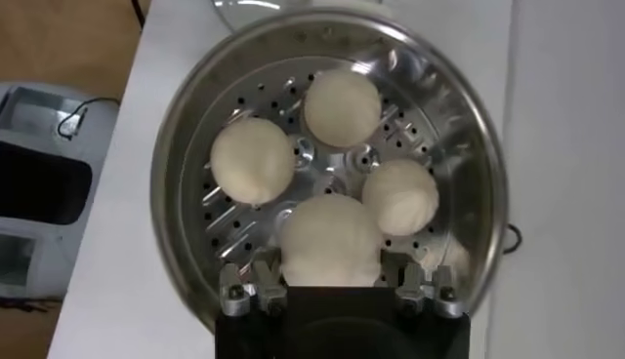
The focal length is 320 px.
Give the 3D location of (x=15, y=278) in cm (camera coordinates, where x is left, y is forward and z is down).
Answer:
(73.5, 77.6, 23.8)

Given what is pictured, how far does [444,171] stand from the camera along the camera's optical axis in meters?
0.33

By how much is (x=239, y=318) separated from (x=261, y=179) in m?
0.14

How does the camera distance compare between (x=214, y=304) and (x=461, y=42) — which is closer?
(x=214, y=304)

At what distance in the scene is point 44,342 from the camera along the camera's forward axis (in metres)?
0.88

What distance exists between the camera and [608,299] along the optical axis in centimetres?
54.0

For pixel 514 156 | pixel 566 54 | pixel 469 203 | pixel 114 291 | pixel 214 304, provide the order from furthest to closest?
pixel 566 54 > pixel 514 156 > pixel 114 291 > pixel 469 203 > pixel 214 304

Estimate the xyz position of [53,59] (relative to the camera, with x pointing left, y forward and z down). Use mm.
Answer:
(895, 1079, -415)

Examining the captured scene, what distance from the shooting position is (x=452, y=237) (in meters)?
0.32

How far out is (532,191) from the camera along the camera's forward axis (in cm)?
53.5

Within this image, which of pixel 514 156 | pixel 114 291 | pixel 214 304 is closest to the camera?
pixel 214 304

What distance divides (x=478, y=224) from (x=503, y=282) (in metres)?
0.29

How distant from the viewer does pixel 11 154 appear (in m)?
0.70

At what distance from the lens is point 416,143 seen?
336 millimetres

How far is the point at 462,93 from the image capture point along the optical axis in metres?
0.29

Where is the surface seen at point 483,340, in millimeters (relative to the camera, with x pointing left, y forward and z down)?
(-259, 489, 247)

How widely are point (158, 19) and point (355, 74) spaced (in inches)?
13.25

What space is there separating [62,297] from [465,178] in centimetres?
98.0

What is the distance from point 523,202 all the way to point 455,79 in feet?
1.16

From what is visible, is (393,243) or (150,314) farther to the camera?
(150,314)

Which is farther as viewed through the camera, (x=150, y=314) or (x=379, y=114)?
(x=150, y=314)

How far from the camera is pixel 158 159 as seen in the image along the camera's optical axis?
0.23 metres

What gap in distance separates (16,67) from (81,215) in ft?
2.15
